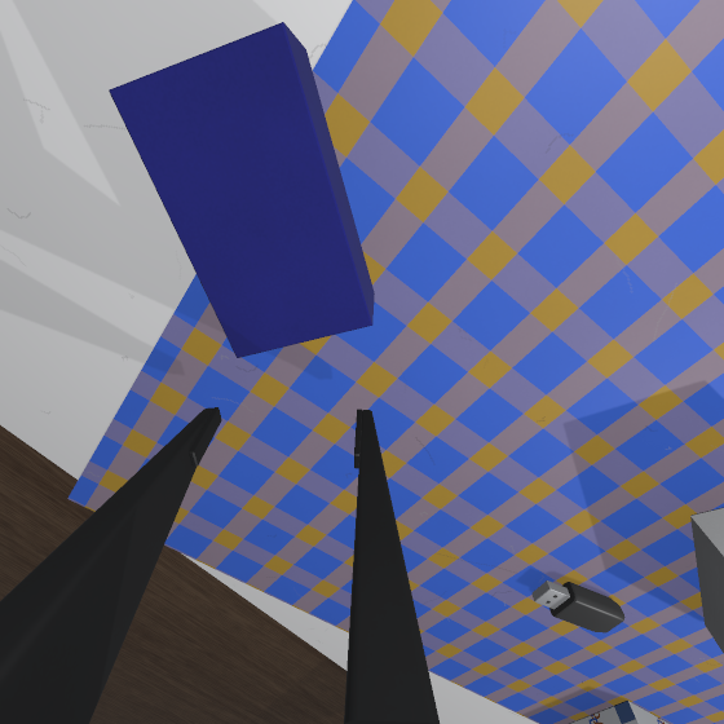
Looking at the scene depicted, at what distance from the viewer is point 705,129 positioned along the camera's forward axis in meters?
0.108

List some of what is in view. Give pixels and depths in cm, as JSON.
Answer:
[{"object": "block", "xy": [254, 189], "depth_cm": 9.4}, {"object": "plug", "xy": [579, 605], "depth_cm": 19.0}]

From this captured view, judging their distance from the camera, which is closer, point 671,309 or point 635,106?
point 635,106

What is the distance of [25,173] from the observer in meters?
0.121

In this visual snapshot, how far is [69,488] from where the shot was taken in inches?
57.99

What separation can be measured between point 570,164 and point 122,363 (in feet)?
0.533

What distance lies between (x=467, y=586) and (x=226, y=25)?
239mm

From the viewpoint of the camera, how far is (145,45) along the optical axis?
0.105m

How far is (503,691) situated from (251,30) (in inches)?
13.51

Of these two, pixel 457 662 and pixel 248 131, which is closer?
pixel 248 131

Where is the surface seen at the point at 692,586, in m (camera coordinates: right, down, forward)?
(0.159, 0.108, 0.196)

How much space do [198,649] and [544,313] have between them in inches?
96.73

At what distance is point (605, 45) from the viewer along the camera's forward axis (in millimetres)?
100

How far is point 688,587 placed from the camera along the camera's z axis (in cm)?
19.6

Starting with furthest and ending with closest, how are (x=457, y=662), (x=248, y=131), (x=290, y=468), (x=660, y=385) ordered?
(x=457, y=662) > (x=290, y=468) > (x=660, y=385) > (x=248, y=131)

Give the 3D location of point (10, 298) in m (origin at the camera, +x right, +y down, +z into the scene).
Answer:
(-0.122, -0.022, 0.141)

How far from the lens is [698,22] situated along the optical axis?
98mm

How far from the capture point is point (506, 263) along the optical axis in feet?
0.416
